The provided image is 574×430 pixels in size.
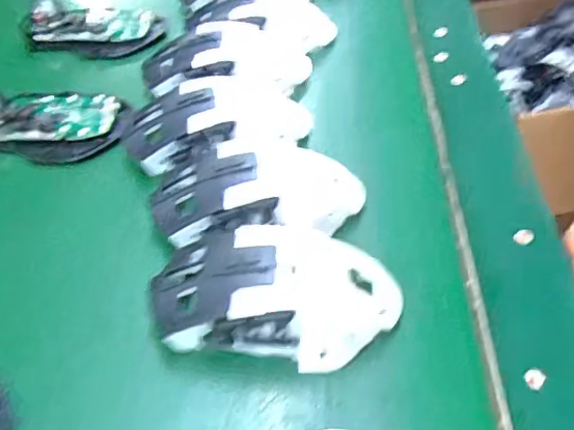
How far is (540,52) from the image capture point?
1.107 metres

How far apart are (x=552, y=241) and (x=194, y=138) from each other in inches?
8.09

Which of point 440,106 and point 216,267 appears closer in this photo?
point 216,267

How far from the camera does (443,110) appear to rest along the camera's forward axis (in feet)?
1.359

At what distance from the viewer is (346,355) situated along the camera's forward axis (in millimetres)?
266

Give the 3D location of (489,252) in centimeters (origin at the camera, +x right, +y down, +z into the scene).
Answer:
(10.8, 2.0, 31.8)

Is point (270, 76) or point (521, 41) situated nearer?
point (270, 76)

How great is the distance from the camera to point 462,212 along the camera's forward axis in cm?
34.1

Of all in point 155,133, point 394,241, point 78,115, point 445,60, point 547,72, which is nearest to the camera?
point 394,241

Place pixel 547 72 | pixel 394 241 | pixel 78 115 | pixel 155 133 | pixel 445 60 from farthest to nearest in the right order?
pixel 547 72 > pixel 445 60 > pixel 78 115 > pixel 155 133 > pixel 394 241

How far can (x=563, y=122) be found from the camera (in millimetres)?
975

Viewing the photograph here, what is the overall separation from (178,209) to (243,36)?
0.167 m

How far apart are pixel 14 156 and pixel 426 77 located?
29.2 cm

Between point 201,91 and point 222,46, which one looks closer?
point 201,91

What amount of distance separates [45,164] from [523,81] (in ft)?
3.027

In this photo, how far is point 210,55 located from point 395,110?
134 mm

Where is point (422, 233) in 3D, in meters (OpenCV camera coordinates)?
(0.074, 0.010, 0.327)

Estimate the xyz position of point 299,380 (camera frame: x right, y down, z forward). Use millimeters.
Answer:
(6, 74, 264)

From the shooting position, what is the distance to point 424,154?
0.382m

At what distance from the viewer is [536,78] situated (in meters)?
1.065

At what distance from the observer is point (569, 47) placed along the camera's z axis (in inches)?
43.25

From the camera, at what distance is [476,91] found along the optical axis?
0.423 meters

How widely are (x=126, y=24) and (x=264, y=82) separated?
15.4 cm
